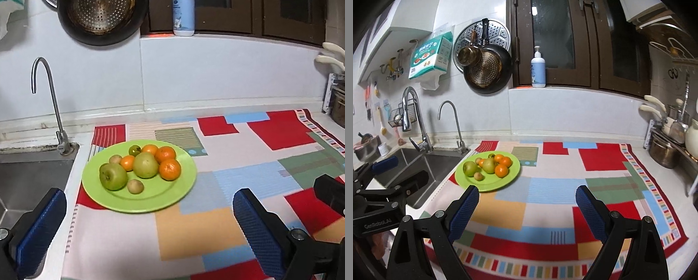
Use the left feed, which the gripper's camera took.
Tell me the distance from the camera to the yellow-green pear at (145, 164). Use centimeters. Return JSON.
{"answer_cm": 38.6}

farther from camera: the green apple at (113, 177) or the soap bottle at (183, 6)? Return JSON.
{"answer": "soap bottle"}

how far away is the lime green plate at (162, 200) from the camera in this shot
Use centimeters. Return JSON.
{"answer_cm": 34.1}

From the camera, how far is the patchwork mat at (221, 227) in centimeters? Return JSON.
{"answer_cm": 30.8}

